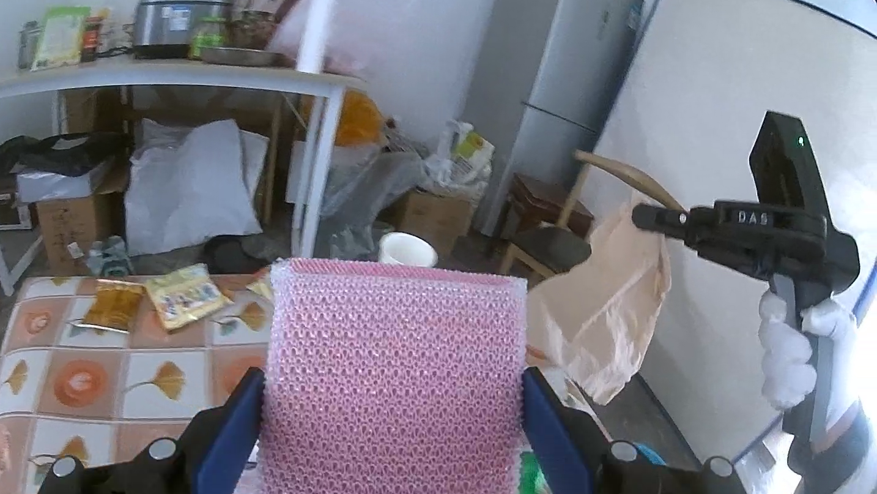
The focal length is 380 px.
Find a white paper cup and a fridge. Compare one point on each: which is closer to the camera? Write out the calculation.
White paper cup: pixel (399, 249), depth ≈ 48.2 cm
Fridge: pixel (556, 52), depth ≈ 134.2 cm
Comparison: 48.2 < 134.2
Closer to the camera: white paper cup
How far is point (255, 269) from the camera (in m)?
1.236
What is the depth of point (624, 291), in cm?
21.9
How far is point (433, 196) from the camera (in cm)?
148.6
